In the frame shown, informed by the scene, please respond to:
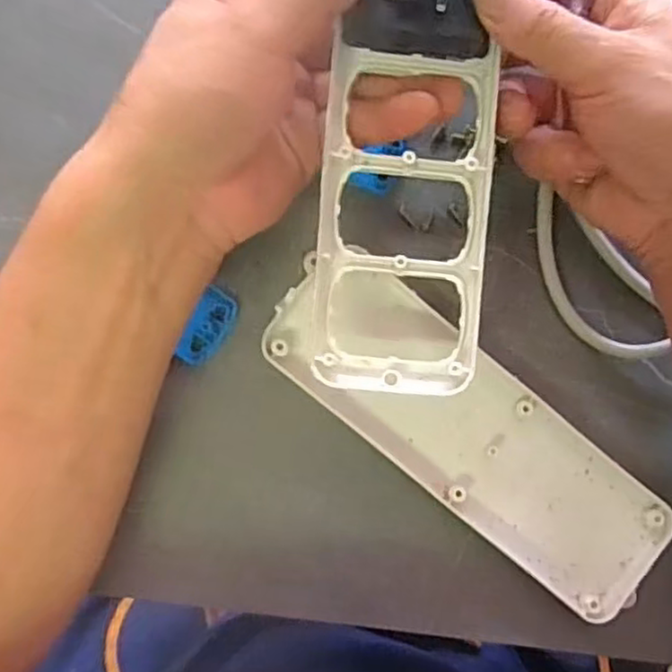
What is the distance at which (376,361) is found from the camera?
0.287 meters

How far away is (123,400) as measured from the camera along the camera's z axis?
275 mm

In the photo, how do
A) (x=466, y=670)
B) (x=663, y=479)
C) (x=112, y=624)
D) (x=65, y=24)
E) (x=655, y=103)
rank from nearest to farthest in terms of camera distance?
1. (x=655, y=103)
2. (x=663, y=479)
3. (x=65, y=24)
4. (x=466, y=670)
5. (x=112, y=624)

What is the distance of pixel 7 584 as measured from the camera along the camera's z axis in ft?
0.845

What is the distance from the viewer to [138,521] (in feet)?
1.012

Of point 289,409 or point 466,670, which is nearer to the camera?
point 289,409

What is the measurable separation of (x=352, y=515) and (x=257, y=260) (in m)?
0.126

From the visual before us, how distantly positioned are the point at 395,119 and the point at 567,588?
22.3 centimetres

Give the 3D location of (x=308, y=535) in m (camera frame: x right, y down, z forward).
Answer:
(-0.012, 0.092, 0.311)

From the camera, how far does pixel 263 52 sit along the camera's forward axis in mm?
257

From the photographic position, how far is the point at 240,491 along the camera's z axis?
0.313 metres

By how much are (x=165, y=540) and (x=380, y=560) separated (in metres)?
0.095

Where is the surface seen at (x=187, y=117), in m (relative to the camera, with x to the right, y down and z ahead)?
(-0.048, -0.073, 0.252)

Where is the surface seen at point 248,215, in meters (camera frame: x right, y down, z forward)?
(-0.032, -0.045, 0.282)

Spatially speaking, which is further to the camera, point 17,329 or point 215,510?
point 215,510

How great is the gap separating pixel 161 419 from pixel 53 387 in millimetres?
65

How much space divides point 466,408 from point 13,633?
203 millimetres

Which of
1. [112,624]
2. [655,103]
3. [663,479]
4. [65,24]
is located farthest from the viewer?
[112,624]

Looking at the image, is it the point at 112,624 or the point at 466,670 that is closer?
the point at 466,670

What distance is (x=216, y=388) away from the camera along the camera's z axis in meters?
0.320

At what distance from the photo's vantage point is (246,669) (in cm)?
39.8

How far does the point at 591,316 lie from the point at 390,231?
0.350 feet

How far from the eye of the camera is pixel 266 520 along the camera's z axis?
312mm
